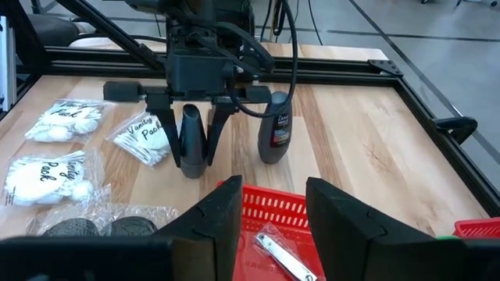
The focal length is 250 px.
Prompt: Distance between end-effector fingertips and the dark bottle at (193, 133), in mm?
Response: roughly 201mm

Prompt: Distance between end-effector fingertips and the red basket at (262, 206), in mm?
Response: roughly 198mm

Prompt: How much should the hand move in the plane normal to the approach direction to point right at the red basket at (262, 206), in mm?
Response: right: 2mm, then down: 120mm

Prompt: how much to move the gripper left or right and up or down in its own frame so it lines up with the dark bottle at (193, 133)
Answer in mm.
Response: left: 77mm, then down: 38mm

